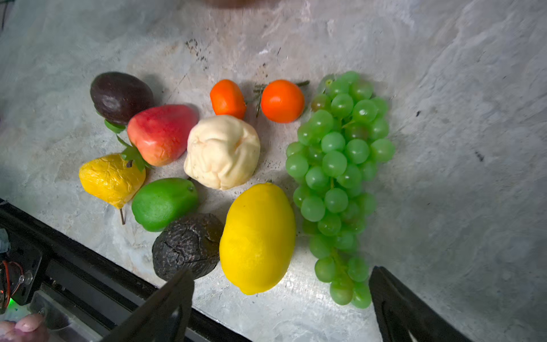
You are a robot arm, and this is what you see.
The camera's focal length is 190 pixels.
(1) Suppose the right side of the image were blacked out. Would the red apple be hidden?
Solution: No.
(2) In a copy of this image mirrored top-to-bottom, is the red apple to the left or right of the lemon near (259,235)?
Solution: Left.
